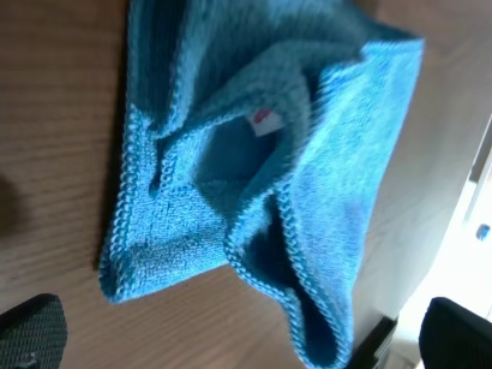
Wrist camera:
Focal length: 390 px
the blue cloth at column 253, row 40 lateral offset: right: 0.5 centimeters
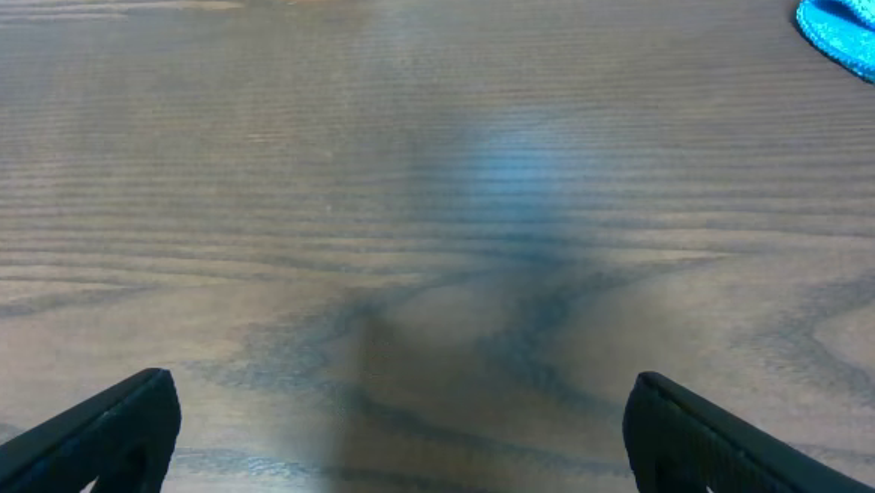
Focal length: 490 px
the blue cloth at column 836, row 9 lateral offset: right: 23.0 centimeters
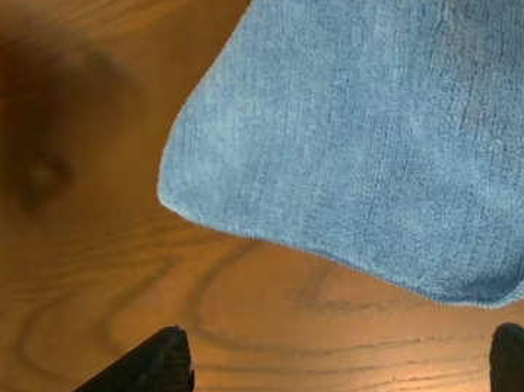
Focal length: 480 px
the blue cloth at column 441, row 128 lateral offset: right: 5.6 centimeters
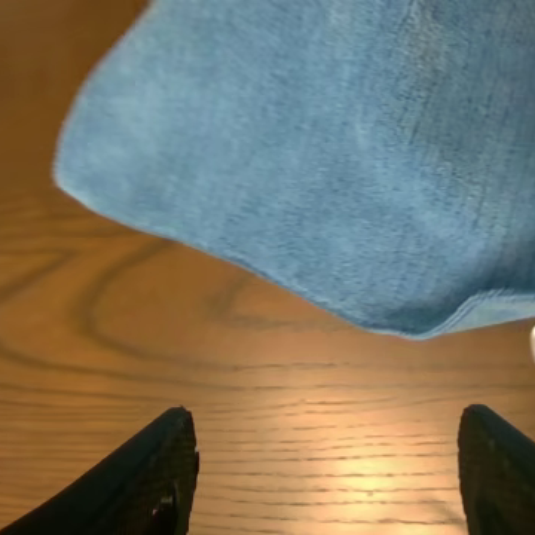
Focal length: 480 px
the blue cloth at column 396, row 149 lateral offset: right: 3.5 centimeters
